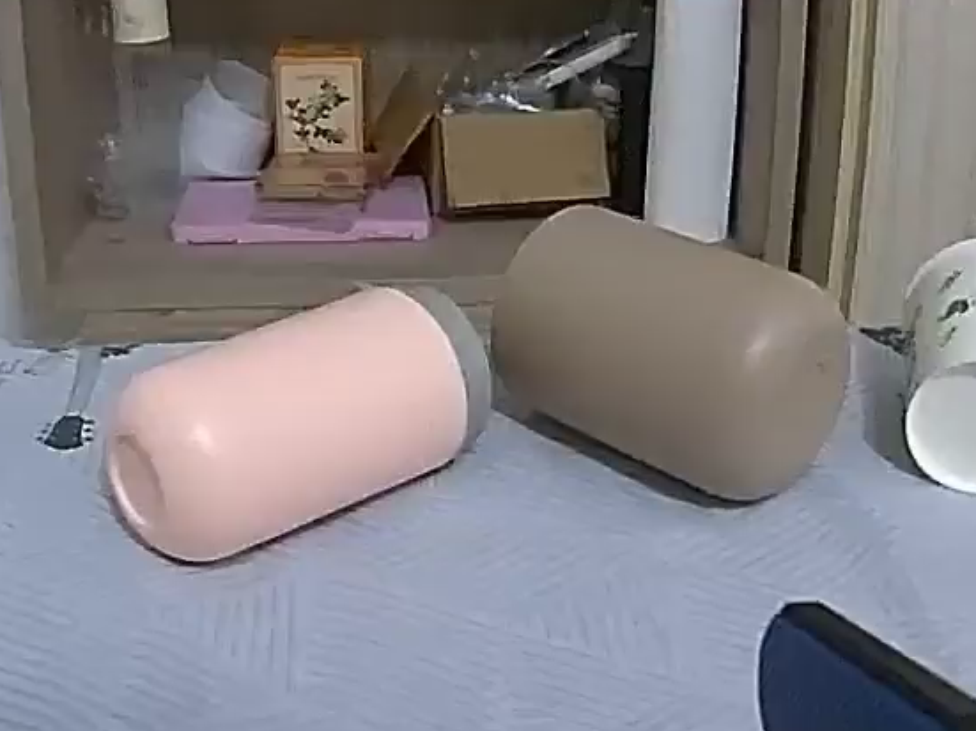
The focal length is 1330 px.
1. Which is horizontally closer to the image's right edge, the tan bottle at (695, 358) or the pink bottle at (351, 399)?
the tan bottle
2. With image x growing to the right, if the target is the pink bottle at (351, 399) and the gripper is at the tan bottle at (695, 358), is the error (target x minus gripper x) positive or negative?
negative
